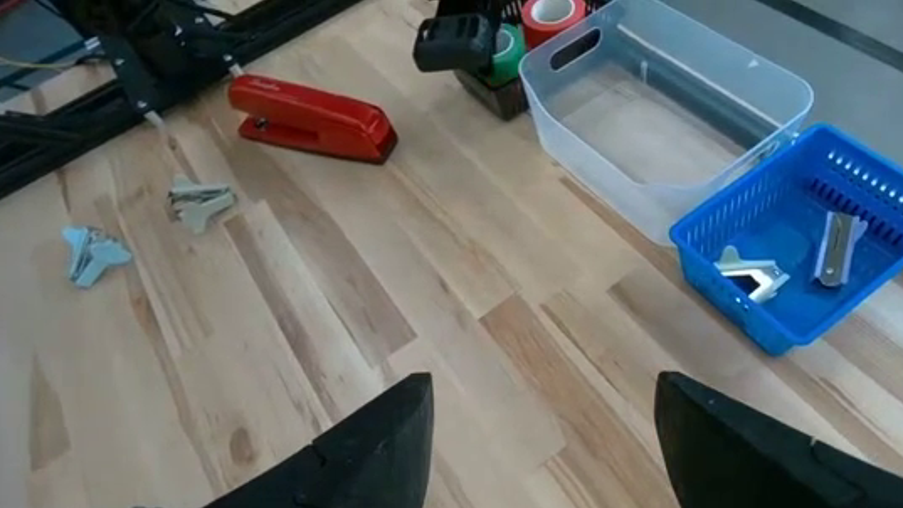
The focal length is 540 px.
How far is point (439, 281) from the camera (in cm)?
45.2
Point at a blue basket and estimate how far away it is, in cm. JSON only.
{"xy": [824, 175], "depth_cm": 41.2}
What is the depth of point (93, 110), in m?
0.630
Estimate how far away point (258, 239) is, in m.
0.508
